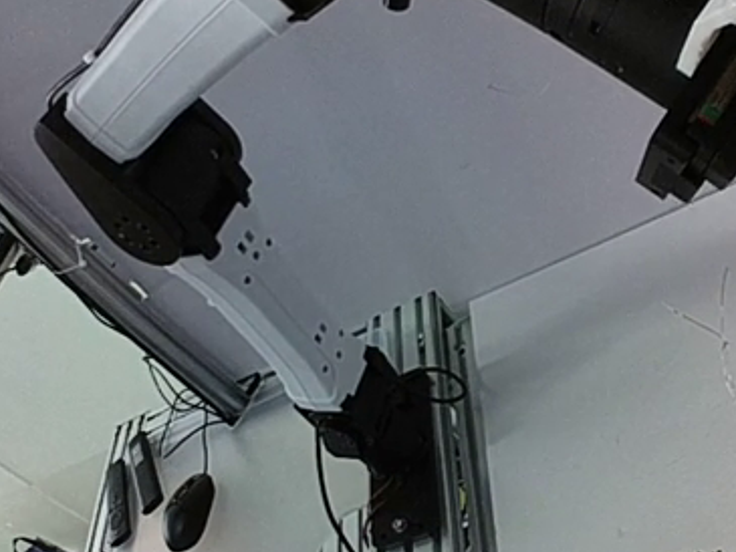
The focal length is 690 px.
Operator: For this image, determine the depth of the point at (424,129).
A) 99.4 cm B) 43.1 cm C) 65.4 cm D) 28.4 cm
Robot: C) 65.4 cm
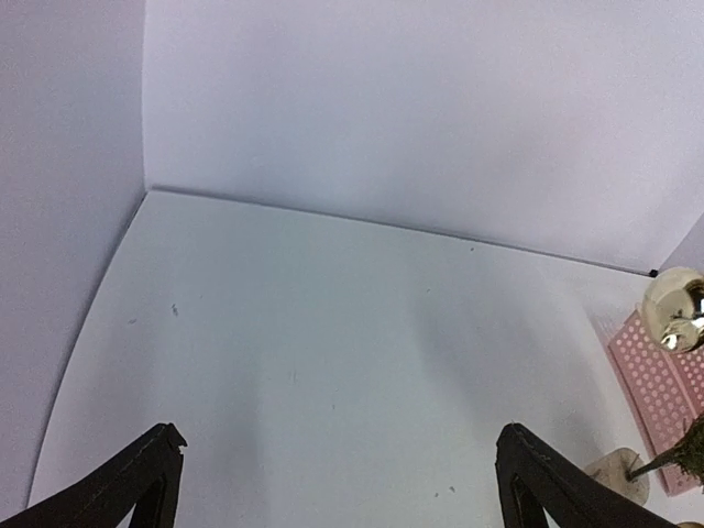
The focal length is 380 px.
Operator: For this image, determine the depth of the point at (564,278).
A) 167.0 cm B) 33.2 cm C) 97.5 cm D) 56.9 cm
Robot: D) 56.9 cm
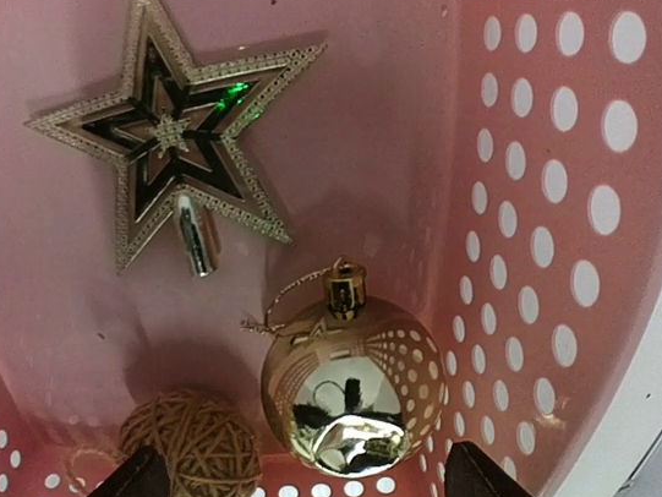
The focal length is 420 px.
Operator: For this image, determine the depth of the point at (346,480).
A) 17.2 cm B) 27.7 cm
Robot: A) 17.2 cm
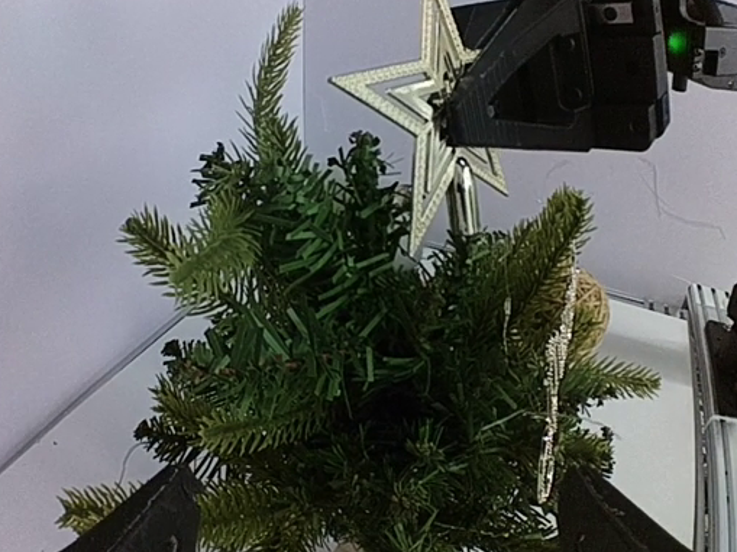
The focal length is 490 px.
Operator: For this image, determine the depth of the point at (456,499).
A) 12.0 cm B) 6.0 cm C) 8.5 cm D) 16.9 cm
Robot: D) 16.9 cm
